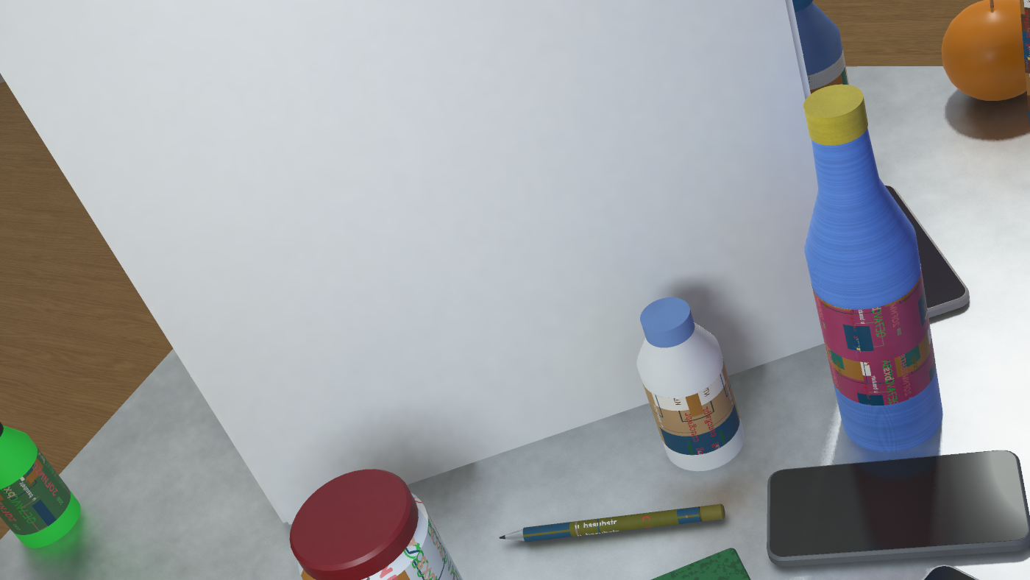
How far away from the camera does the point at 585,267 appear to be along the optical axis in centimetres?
79.9

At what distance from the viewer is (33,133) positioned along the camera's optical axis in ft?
11.675

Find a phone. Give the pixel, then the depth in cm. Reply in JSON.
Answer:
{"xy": [897, 509], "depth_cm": 73.2}

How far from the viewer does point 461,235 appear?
772 mm

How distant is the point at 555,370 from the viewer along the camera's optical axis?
0.843 m

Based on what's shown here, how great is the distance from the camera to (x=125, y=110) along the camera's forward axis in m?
0.695

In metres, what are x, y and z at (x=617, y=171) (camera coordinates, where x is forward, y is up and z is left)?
(0.762, 0.069, -0.060)

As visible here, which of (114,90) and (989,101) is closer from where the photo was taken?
(114,90)

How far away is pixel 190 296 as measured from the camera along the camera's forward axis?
2.524 feet

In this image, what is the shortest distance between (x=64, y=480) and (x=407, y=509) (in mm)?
435

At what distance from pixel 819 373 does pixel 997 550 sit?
0.180m

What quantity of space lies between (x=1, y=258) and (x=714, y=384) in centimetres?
263.5

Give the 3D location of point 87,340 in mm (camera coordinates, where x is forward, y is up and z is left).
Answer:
(2657, -103, 873)

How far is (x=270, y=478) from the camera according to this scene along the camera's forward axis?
0.861 m

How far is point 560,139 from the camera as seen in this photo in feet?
2.442

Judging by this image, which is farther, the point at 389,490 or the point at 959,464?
the point at 959,464

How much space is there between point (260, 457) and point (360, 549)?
202 mm
